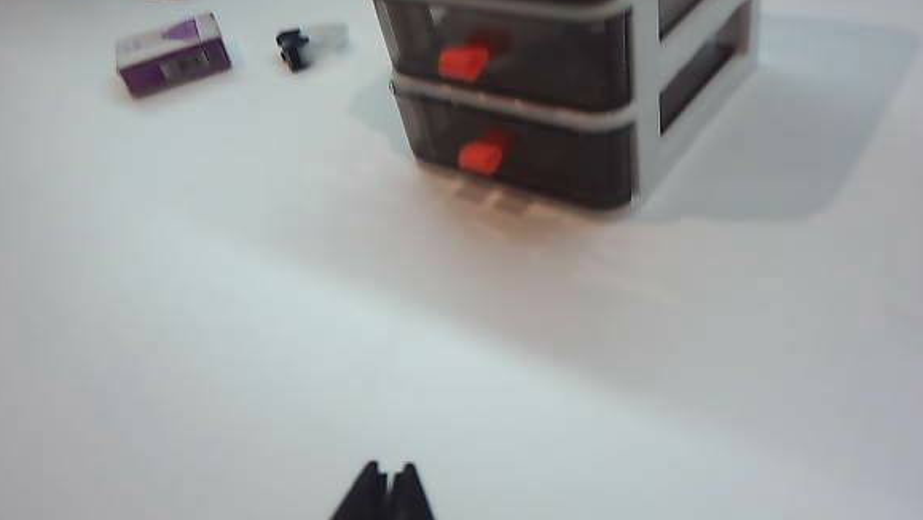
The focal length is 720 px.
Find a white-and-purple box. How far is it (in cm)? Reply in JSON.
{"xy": [184, 53], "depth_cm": 51.3}
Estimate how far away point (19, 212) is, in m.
0.43
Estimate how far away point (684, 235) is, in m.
0.31
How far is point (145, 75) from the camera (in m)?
0.51
